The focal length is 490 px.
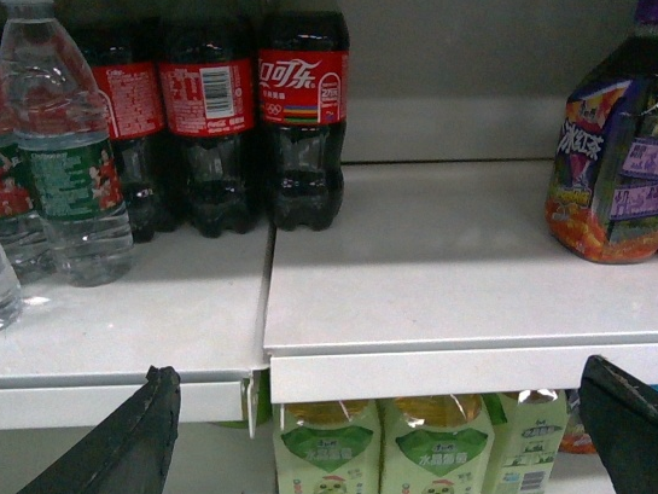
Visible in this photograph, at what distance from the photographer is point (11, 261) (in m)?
0.385

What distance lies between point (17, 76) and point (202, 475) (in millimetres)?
418

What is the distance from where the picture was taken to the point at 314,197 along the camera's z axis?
444 mm

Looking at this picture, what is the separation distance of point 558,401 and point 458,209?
0.679ft

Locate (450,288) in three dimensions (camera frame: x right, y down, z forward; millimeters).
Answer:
(94, 32, 372)

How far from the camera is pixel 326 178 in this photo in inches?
17.45

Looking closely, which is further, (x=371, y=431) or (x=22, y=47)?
(x=371, y=431)

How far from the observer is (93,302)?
0.373 metres

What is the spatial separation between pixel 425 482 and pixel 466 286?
184mm

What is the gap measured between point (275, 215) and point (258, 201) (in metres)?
0.025

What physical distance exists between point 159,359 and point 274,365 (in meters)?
0.080

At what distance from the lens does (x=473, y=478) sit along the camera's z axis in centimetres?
42.3

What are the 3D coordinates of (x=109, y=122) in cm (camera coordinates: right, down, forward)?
(-17.9, -10.1, 39.9)

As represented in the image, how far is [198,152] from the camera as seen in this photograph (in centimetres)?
42.0

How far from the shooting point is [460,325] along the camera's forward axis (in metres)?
0.327

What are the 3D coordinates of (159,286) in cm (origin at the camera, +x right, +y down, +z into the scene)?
(-13.8, 3.3, 39.4)

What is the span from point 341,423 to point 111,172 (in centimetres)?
27.1

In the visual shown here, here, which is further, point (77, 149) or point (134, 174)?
point (134, 174)

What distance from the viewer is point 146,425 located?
0.274 ft

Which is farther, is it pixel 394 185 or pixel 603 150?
pixel 394 185

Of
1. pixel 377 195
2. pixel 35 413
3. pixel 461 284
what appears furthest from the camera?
pixel 377 195

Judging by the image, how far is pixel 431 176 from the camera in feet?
1.901

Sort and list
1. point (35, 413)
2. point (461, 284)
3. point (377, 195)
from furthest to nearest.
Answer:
point (377, 195)
point (461, 284)
point (35, 413)
